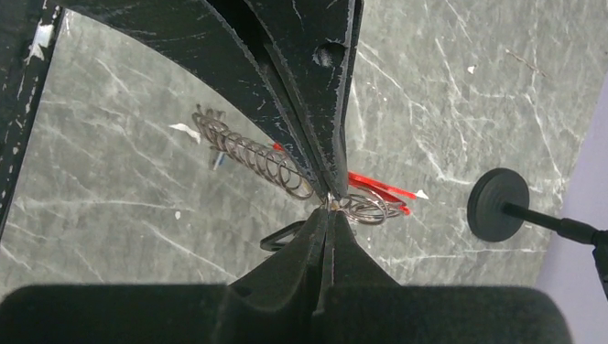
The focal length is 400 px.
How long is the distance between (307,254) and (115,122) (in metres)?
0.337

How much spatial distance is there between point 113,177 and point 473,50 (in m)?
0.446

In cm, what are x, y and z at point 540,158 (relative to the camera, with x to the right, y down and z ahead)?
(36.5, -2.0, 57.8)

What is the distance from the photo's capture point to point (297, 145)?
0.414ft

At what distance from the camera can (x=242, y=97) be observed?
0.354ft

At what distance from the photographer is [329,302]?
3.4cm

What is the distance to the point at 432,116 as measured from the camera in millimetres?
496

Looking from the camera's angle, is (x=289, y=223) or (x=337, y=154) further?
(x=289, y=223)

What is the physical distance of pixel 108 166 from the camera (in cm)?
38.5

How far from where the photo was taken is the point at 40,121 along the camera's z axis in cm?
36.2

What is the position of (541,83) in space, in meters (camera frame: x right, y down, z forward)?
(0.350, -0.130, 0.550)

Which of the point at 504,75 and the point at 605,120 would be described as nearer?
the point at 504,75

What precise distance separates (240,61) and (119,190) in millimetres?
341

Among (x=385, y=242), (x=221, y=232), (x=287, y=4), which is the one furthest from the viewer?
(x=385, y=242)

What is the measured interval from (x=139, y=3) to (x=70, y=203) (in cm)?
36.7

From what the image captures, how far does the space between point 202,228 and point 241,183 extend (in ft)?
0.198

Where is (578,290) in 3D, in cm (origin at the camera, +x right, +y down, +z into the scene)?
(42.0, 18.2, 56.8)

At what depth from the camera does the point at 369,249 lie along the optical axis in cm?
50.0

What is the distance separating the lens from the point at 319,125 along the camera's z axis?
0.118 metres

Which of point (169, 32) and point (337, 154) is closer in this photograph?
point (169, 32)

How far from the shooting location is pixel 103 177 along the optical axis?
385mm

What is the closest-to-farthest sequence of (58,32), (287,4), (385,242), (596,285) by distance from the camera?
(287,4) → (58,32) → (385,242) → (596,285)

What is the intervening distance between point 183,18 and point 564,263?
710mm
